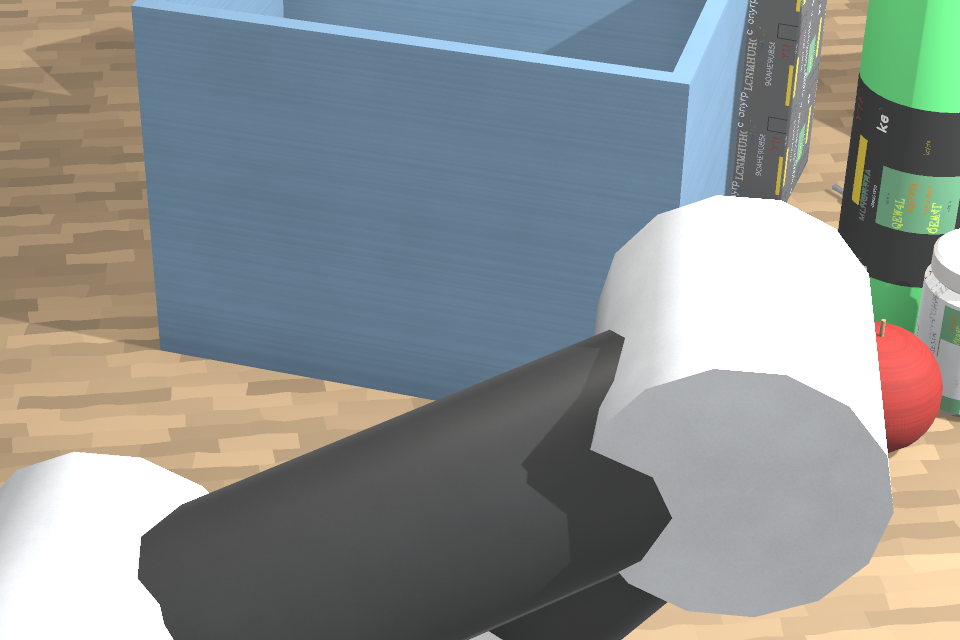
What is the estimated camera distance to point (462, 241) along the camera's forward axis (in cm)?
107.6

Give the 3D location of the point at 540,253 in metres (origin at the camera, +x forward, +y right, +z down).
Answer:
(1.066, 0.032, -0.035)

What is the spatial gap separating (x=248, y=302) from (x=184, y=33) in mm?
166

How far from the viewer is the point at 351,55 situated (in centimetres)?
103.4

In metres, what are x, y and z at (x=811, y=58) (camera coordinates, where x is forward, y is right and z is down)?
(1.306, 0.217, -0.171)

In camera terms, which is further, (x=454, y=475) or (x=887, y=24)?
(x=887, y=24)

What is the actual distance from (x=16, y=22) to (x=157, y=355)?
0.487 m

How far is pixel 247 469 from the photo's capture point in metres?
1.082

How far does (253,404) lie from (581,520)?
474mm

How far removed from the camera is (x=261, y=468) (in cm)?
108.3

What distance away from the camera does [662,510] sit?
0.697 metres

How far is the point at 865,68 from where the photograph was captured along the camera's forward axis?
113.6 centimetres

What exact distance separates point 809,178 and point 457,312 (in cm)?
36.6

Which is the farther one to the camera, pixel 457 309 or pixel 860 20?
pixel 860 20

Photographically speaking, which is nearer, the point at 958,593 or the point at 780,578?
the point at 780,578

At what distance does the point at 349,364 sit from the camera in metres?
1.142

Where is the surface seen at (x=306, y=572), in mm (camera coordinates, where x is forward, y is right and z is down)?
(667, -58, 84)

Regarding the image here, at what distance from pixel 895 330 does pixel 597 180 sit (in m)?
0.190

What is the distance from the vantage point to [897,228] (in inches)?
45.53

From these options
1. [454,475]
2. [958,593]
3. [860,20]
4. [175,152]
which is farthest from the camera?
[860,20]

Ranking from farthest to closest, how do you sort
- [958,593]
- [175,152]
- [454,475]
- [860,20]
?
[860,20] → [175,152] → [958,593] → [454,475]

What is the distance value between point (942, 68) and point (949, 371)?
0.168 meters

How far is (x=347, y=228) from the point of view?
3.585ft
